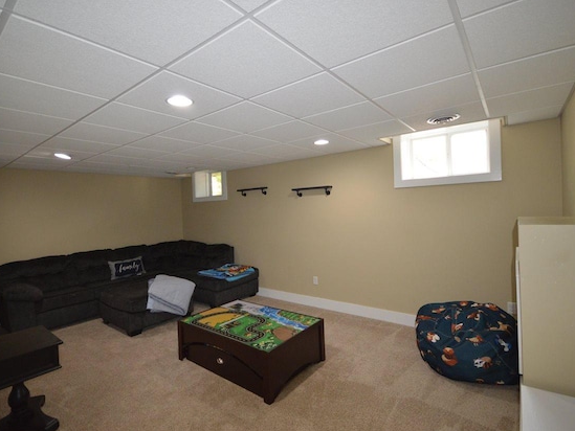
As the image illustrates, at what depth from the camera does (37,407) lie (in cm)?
211

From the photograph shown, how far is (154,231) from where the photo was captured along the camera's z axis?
242 inches

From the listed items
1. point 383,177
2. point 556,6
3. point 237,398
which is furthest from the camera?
point 383,177

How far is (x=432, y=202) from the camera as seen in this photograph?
11.8 feet

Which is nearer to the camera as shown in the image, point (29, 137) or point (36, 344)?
point (36, 344)

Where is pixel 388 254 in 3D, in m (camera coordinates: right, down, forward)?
(1.29, 0.51, 3.91)

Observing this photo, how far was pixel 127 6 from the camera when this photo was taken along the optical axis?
108 centimetres

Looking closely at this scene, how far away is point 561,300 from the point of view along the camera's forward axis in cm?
154

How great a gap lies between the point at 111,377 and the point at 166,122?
239 cm

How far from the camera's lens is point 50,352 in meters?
1.94

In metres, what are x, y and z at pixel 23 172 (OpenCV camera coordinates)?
(-4.16, -0.69, 4.41)

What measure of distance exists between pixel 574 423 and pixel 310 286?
3389mm

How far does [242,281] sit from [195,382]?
7.62ft

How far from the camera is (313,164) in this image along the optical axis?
177 inches

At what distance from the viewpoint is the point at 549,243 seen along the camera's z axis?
5.11 ft

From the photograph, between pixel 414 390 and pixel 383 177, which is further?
pixel 383 177

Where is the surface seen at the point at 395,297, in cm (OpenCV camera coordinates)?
(137, 105, 388)

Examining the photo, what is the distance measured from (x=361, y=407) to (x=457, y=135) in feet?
9.85

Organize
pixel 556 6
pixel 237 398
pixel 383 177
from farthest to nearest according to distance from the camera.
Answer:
pixel 383 177, pixel 237 398, pixel 556 6

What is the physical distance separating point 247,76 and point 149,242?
17.4 ft

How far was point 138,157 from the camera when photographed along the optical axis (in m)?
3.88

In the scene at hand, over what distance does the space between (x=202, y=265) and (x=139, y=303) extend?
1.89 metres

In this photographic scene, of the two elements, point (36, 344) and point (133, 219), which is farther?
point (133, 219)
